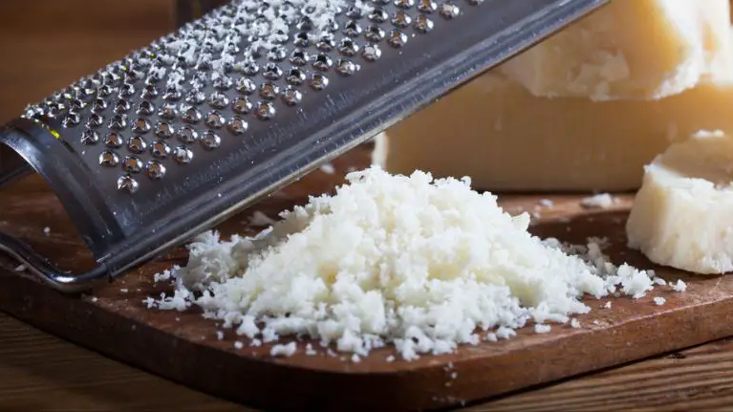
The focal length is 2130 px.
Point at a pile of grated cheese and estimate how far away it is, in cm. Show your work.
Pixel: (395, 272)
Endpoints: (161, 277), (679, 286)
Apparent size = √((679 - 161)² + (286 - 277)²) = 518 px
Physical size ≈ 10.2 cm
Depth = focal length × physical size / apparent size = 2130 × 10.2 / 518 = 41.9 cm
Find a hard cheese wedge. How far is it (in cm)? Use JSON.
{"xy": [645, 128], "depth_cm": 50.5}
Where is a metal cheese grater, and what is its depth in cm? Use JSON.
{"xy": [318, 61], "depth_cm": 45.5}
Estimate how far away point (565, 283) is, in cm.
42.9
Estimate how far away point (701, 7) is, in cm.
49.4
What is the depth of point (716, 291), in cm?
43.7
